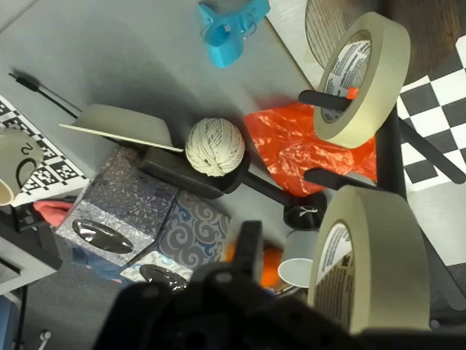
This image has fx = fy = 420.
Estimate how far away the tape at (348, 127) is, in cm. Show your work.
Real size ≈ 10.4 cm
Edges: (337, 145), (386, 18)
Size in the image = √((386 - 337)² + (145 - 18)²) = 136 px
Distance from the camera = focal length × real size / size in the image = 420 × 10.4 / 136 = 32.1 cm
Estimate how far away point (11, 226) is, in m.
1.161
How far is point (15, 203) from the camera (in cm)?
84.0
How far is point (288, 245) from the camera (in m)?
0.736
